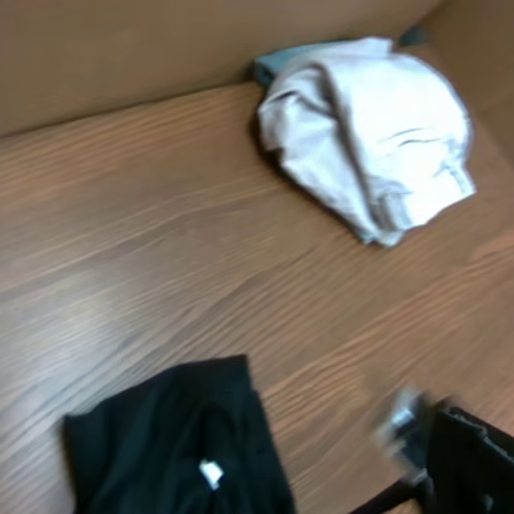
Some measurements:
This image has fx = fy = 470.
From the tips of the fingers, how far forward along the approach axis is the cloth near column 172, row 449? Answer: 23.8 centimeters
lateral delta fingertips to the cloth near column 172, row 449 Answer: 3.6 centimeters to the left
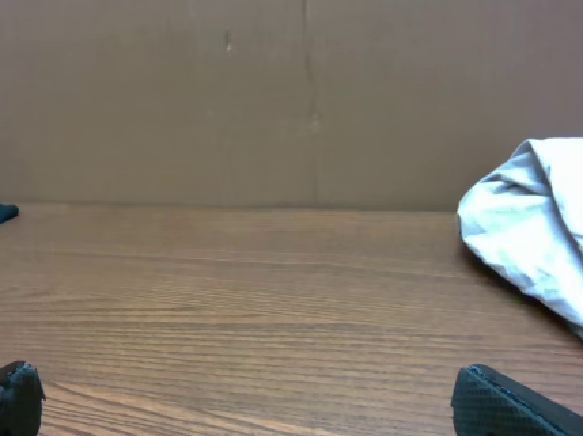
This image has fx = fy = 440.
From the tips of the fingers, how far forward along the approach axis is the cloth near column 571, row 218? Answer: 26.3 centimeters
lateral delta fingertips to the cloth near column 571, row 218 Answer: 26.9 centimeters to the right
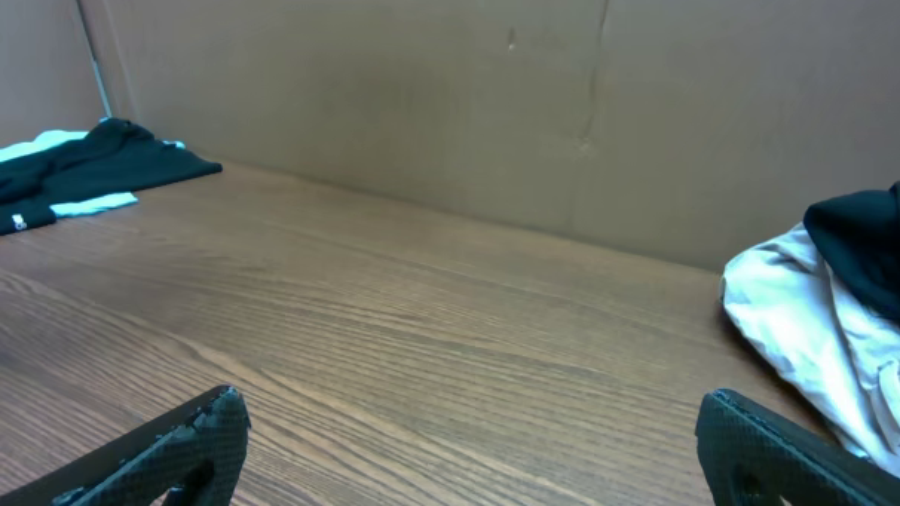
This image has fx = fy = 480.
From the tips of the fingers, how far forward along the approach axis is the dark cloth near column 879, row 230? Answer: 26.3 centimeters
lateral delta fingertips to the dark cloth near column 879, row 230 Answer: 31.0 centimeters to the right
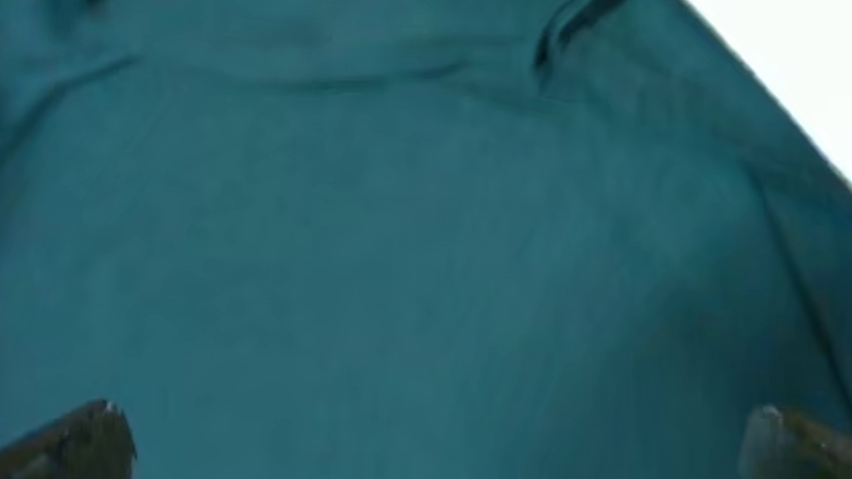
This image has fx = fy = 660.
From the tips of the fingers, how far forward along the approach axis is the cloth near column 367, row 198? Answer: 20.9 centimeters
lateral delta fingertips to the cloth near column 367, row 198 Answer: 3.3 centimeters to the left
